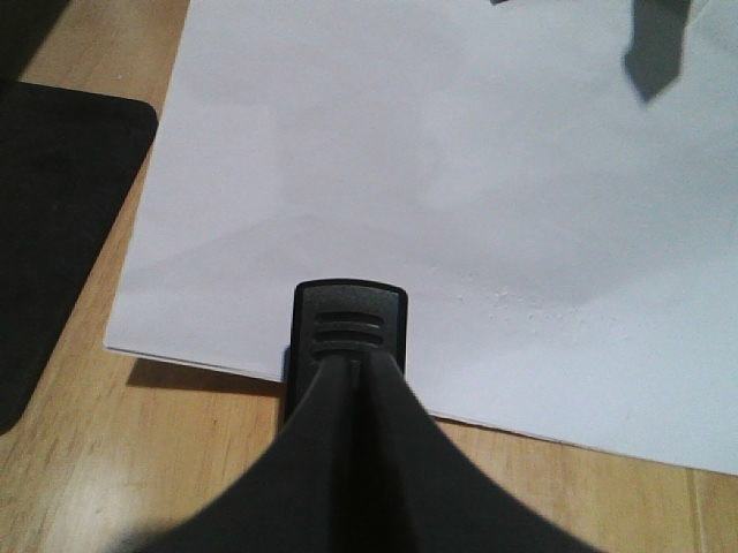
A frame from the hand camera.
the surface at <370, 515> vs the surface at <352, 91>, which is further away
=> the surface at <352, 91>
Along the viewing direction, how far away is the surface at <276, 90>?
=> 10.7 inches
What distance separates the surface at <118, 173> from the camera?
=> 10.9 inches
